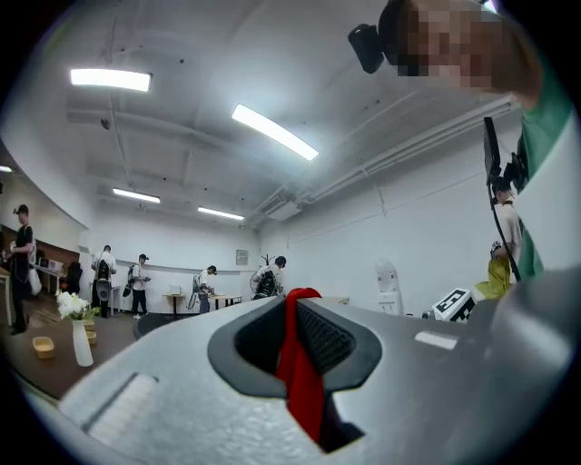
How far off is the spot at x=180, y=309 from whoever took this picture?
Answer:
3.07 m
how far is the spot at x=251, y=264 from the spot at x=180, y=309 in real life
Answer:
2.86 m
What's the camera's distance to the spot at x=207, y=258?
Answer:
4.09 m
What's the distance to the spot at x=395, y=193 from the camera position?
Answer:
2.03 m
The spot at x=397, y=165 or the spot at x=229, y=224, which one's closer?
Answer:
the spot at x=397, y=165
distance camera the spot at x=251, y=264
Answer:
5.10 m
